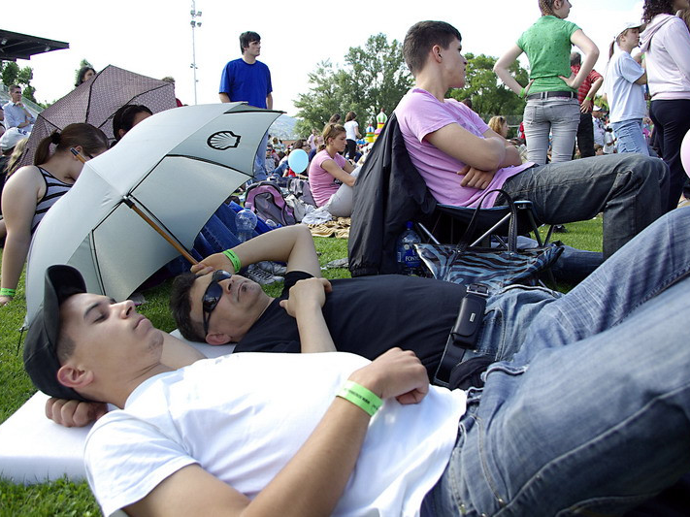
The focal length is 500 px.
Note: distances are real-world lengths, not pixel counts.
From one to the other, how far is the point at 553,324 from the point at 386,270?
1706mm

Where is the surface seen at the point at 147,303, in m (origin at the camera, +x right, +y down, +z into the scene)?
(-1.60, 0.36, 4.02)

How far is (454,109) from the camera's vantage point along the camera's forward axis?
3.68 meters

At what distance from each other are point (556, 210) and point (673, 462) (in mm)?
2415

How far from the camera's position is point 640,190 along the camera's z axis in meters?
2.86

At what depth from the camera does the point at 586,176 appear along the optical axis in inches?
120

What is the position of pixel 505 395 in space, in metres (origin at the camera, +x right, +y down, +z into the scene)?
(0.46, 0.39, 1.41)

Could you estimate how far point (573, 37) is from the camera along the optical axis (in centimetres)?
503

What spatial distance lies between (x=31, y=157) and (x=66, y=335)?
350cm

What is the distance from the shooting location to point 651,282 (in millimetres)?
1644

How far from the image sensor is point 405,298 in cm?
221

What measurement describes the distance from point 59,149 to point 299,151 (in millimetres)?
9178

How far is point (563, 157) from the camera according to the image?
5324 millimetres

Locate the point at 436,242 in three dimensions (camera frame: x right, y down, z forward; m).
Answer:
(0.62, -0.11, 3.36)

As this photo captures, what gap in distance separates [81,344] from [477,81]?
61.0 m

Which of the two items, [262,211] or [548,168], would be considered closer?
[548,168]

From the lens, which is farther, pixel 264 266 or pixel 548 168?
pixel 264 266

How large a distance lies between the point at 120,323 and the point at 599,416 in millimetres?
1482

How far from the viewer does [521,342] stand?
6.53 feet

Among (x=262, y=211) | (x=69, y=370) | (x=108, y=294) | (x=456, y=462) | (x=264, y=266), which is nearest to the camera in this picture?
(x=456, y=462)

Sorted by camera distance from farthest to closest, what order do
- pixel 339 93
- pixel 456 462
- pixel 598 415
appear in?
1. pixel 339 93
2. pixel 456 462
3. pixel 598 415

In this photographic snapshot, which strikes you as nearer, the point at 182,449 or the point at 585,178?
the point at 182,449

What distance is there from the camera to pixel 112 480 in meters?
1.21
